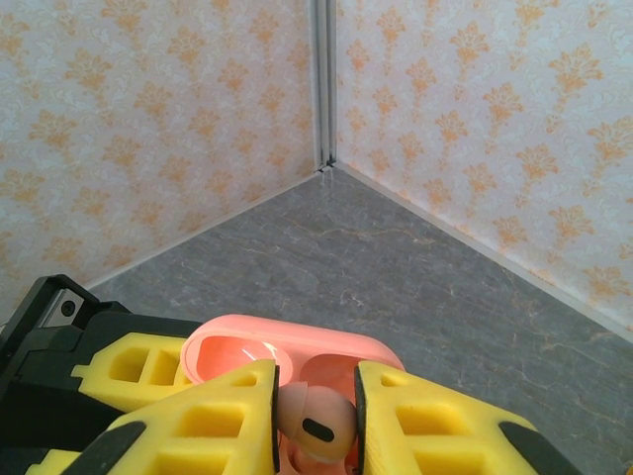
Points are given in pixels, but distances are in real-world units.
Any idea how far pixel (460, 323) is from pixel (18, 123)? About 64.4 cm
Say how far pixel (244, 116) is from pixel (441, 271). About 44.5 cm
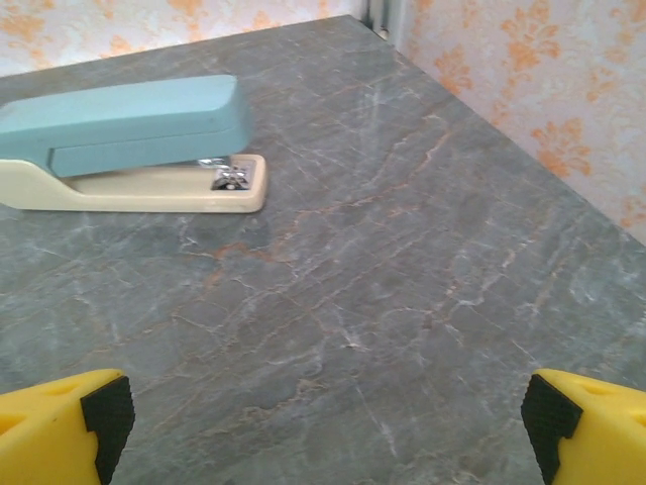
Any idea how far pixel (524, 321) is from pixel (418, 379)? About 5.9 cm
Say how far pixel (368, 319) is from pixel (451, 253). About 6.0 cm
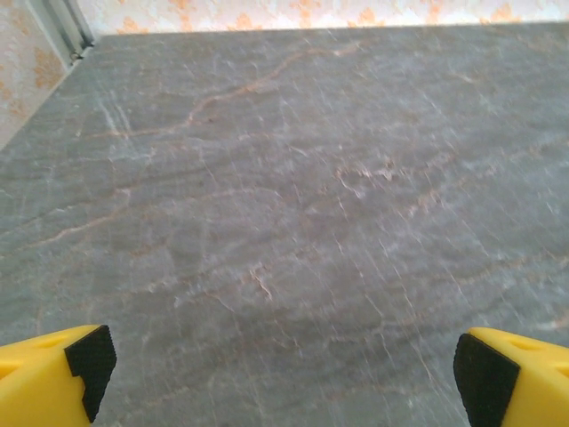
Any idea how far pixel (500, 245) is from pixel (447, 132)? About 9.7 cm
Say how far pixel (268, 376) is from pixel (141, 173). About 16.6 cm
